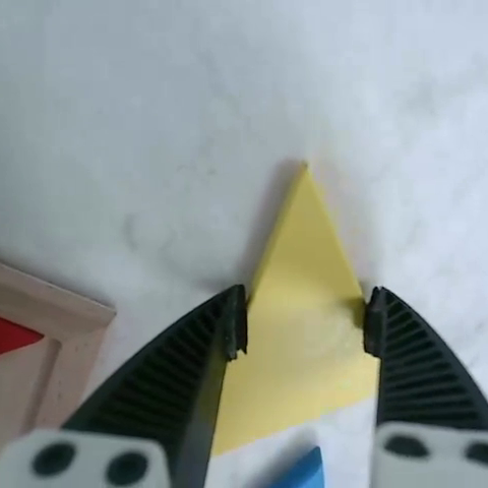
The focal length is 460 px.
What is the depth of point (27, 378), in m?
0.133
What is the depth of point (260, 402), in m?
0.132
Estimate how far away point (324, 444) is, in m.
0.140
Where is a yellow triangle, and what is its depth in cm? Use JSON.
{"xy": [303, 254], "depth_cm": 11.6}
